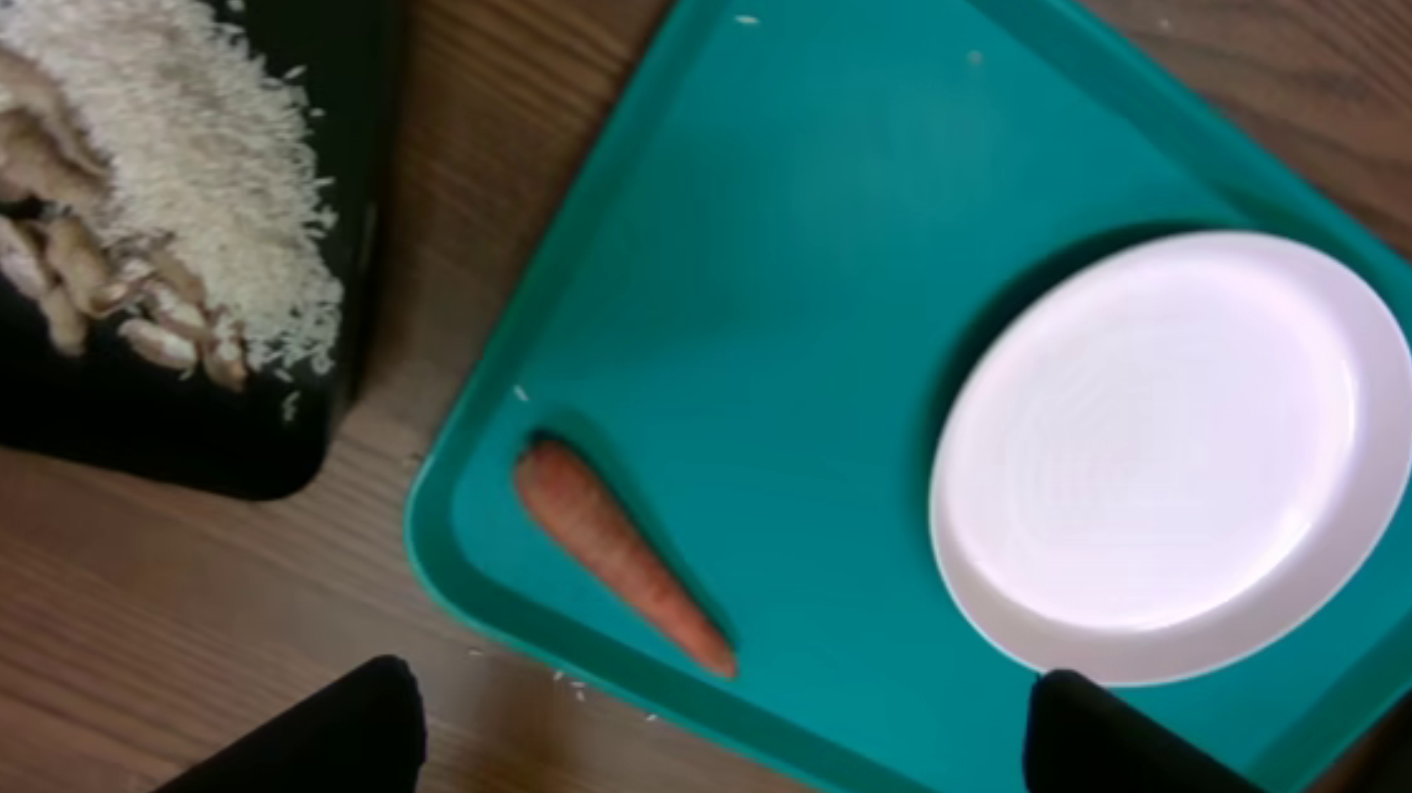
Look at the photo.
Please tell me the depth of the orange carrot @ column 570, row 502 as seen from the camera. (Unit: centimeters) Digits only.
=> 29.1
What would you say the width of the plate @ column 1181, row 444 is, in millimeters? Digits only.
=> 188
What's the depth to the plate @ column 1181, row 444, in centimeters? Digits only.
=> 32.3
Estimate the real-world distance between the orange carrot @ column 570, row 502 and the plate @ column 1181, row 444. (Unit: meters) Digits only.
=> 0.239
